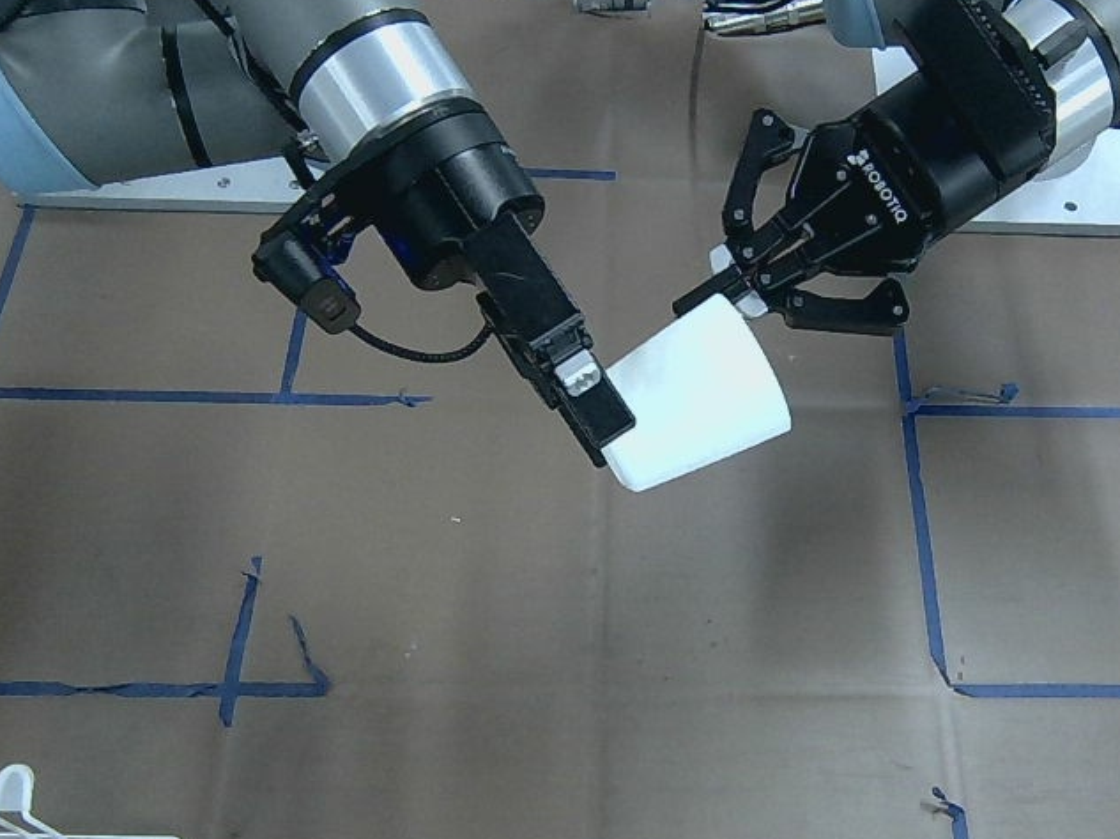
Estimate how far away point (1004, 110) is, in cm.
51.9
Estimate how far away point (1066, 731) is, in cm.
85.7
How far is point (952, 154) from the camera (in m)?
0.573
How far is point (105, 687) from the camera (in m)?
0.835
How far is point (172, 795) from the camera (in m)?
0.803
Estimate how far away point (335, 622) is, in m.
0.868
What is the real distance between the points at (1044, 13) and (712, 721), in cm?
48.9
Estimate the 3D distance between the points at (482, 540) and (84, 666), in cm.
28.2
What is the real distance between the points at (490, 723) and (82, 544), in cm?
33.4
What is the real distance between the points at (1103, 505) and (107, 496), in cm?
74.9
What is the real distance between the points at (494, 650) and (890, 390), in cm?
37.8
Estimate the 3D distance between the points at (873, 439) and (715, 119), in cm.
36.2
